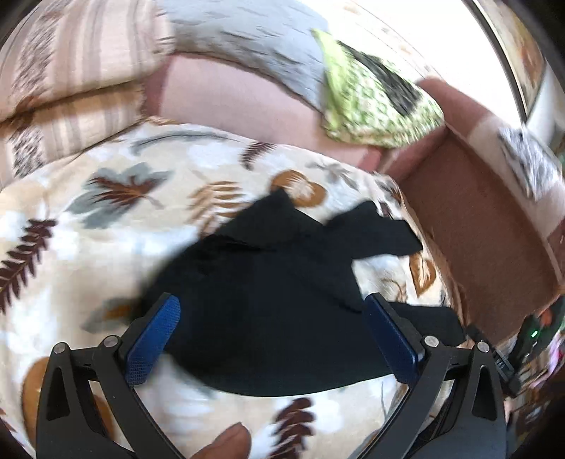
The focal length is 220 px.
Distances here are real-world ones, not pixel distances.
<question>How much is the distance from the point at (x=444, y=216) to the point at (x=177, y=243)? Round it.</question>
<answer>Roughly 77 centimeters.</answer>
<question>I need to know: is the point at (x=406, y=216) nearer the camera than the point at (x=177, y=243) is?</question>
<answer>no</answer>
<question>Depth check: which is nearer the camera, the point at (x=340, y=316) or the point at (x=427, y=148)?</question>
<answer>The point at (x=340, y=316).</answer>
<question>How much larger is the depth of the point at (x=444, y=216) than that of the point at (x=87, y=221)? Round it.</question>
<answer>37 centimeters behind.</answer>
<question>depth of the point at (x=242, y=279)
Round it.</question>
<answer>The depth is 24 centimeters.</answer>
